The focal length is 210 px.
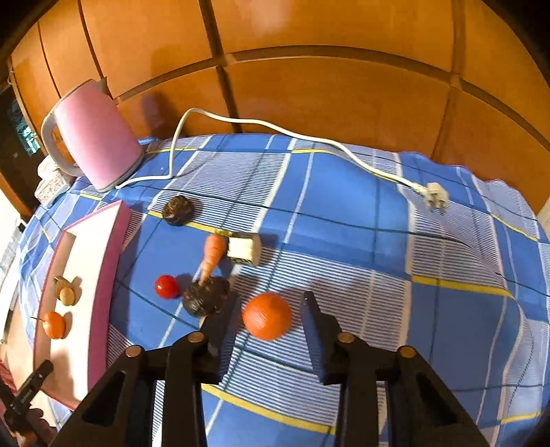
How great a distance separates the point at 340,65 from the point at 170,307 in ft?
1.28

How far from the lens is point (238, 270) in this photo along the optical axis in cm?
20.9

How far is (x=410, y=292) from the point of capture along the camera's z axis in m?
0.17

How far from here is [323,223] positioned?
0.23 meters

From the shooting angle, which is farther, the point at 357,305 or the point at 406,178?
the point at 406,178

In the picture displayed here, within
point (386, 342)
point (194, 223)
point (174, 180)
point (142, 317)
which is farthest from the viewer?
point (174, 180)

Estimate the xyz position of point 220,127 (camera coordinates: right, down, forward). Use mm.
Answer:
(-113, -204, 403)

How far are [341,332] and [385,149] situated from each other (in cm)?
34.8

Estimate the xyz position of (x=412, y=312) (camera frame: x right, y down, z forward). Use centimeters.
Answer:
(13.1, 8.0, 15.6)

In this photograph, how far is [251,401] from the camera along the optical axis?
126 millimetres

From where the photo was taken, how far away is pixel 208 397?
129 millimetres

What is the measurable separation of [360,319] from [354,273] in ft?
0.15

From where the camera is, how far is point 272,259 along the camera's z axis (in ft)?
0.70

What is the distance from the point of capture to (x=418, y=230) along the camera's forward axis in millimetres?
189

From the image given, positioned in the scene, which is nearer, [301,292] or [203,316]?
[203,316]

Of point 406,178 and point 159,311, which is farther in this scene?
point 406,178

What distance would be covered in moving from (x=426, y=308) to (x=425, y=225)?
0.09m

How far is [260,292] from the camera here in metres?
0.19

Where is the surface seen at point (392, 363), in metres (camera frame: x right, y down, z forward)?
(0.046, 0.052, 0.059)

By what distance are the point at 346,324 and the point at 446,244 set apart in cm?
13.7

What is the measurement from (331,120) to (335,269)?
0.851 ft

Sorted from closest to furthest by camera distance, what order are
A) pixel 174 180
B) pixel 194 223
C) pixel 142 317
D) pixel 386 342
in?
pixel 386 342 < pixel 142 317 < pixel 194 223 < pixel 174 180

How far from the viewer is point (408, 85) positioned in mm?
223
